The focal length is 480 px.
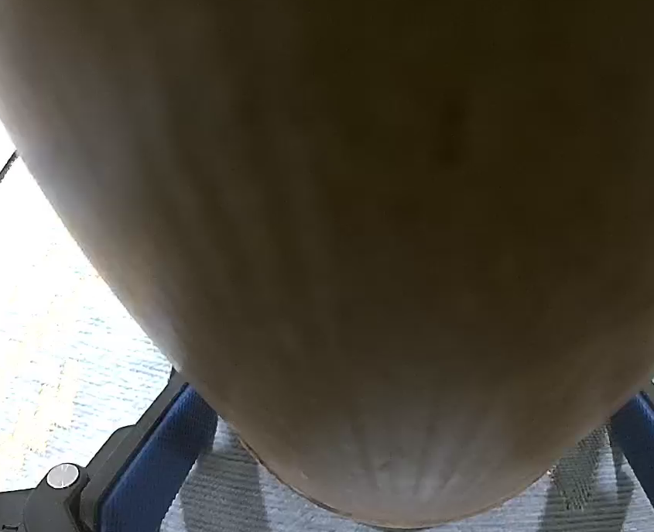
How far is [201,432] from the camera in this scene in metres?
0.09

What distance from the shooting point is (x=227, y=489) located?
94 mm

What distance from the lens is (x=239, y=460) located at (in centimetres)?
9.8

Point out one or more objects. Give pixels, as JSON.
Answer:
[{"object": "bamboo utensil holder", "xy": [414, 64]}]

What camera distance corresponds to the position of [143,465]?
0.244 ft

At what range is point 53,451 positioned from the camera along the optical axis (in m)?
0.10

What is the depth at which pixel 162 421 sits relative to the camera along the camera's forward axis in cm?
8.4

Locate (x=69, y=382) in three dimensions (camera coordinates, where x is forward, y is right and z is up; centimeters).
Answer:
(11.2, -7.1, -3.2)

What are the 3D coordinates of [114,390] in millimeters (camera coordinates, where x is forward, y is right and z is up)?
(110, -55, -32)

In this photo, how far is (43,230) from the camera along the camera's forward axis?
14.5 cm

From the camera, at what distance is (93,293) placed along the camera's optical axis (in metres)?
0.13
